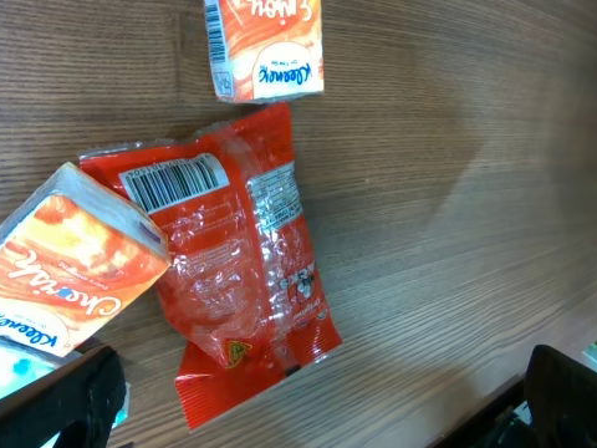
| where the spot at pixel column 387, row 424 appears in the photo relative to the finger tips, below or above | below |
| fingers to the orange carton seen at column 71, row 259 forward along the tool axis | 6.0 centimetres |
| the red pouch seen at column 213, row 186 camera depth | 19.0 centimetres |
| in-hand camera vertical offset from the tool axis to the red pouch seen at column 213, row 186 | up by 0.5 centimetres |
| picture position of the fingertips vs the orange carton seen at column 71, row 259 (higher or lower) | lower |
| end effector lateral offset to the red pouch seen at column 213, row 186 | left by 5.2 centimetres |
